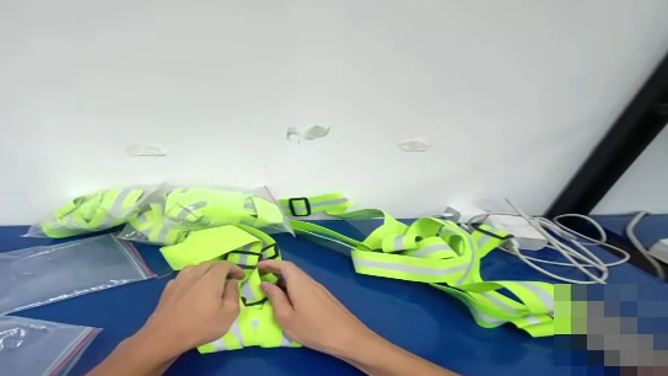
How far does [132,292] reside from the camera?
0.363 meters

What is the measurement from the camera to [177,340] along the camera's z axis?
0.860 ft

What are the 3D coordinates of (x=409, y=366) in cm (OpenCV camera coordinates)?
(5.5, 17.2, 28.0)

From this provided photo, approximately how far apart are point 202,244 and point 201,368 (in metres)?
0.173

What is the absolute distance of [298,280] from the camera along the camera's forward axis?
351mm

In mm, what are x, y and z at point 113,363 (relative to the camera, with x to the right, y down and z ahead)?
(-154, 164, 224)

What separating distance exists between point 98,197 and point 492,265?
21.85 inches

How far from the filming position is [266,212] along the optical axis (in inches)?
18.87

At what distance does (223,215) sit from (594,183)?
585 millimetres

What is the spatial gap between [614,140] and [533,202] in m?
0.146

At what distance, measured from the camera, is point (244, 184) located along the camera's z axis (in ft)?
1.809

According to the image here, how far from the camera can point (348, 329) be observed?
0.313m

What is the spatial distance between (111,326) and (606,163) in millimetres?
746

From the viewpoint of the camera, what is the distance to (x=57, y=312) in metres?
0.305

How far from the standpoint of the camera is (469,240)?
0.505 metres

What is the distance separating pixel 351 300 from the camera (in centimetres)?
49.4

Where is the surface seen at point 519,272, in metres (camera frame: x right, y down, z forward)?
(0.243, 0.157, 0.591)
